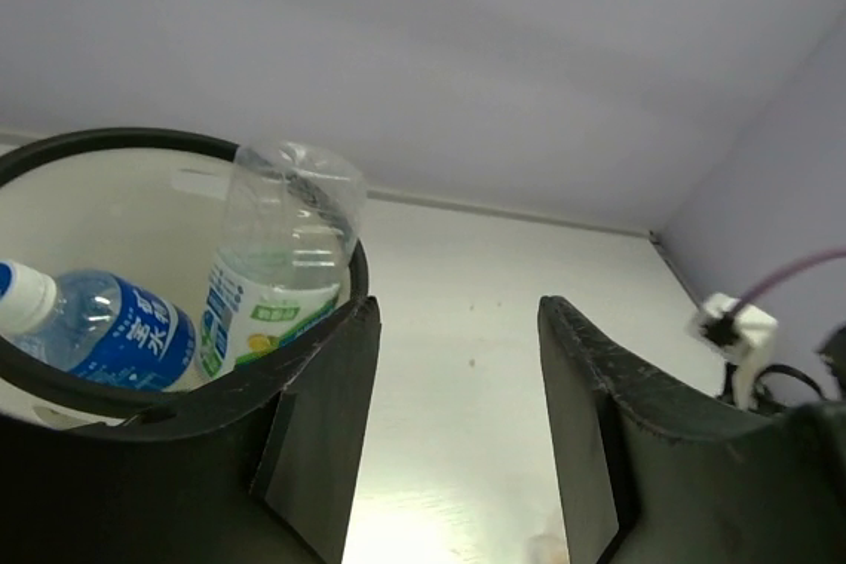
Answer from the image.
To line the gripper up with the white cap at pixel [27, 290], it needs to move 20.4 cm to the left.
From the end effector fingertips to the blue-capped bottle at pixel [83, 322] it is 24.5 cm.
